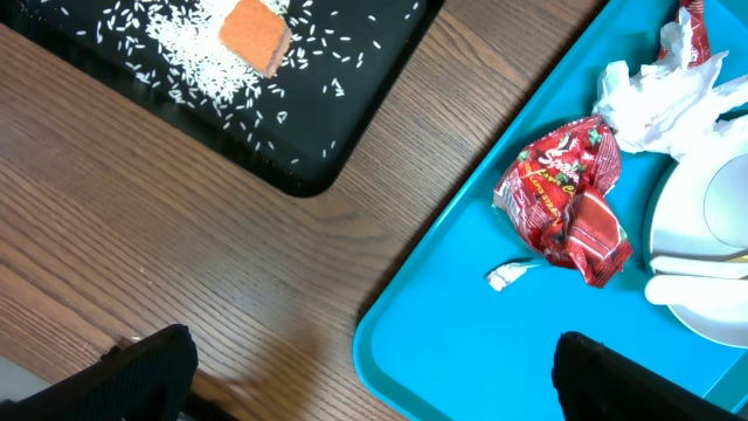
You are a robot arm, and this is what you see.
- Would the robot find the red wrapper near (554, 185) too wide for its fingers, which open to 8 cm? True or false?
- True.
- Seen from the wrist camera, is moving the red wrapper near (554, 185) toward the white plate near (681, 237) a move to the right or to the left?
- Right.
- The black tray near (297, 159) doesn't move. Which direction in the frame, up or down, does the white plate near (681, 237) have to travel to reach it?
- Up.
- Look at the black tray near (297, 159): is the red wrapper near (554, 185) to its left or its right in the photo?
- Right.
